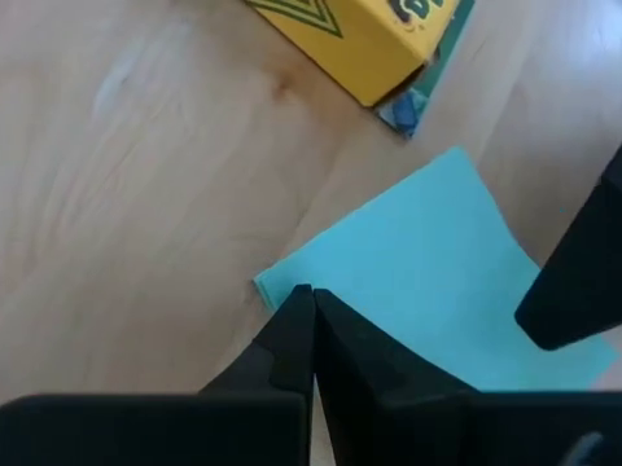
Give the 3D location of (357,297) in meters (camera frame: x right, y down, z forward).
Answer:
(0.013, 0.019, 0.128)

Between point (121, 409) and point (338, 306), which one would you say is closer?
point (121, 409)

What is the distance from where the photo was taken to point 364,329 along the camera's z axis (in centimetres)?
8.2

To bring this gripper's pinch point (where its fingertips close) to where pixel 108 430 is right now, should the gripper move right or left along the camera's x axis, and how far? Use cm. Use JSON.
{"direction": "left", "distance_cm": 1.7}

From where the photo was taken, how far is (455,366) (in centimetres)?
13.7

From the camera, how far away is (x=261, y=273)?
0.12 m

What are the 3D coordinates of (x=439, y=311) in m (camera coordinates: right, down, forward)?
(0.041, 0.025, 0.137)

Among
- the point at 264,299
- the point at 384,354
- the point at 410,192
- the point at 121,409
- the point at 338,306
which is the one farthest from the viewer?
the point at 410,192

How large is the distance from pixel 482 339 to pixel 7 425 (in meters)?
0.14

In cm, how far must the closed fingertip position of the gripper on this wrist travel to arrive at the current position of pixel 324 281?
1.6

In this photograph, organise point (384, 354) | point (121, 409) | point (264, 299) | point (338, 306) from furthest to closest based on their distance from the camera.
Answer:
point (264, 299)
point (338, 306)
point (384, 354)
point (121, 409)

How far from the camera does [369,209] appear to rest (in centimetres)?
13.2

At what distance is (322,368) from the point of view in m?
0.09

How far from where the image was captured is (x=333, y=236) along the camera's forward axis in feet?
0.42

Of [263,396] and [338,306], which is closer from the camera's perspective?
[263,396]

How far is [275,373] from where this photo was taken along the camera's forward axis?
0.06 meters

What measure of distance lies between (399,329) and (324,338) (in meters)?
0.05

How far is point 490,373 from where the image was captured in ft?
0.47

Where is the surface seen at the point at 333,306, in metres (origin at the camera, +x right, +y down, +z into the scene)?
(0.005, 0.016, 0.095)

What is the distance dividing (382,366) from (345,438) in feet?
0.06

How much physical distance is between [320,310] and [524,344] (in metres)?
0.09

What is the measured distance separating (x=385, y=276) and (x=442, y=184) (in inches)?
1.53

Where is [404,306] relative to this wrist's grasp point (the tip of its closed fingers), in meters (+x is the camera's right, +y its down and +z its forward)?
(0.029, 0.003, 0.023)

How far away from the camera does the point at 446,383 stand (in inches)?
2.44

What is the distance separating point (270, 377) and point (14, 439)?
0.04 m

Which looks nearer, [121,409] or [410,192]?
[121,409]

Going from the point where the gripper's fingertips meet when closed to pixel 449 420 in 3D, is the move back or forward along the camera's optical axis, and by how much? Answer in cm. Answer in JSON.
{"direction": "back", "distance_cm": 7.1}
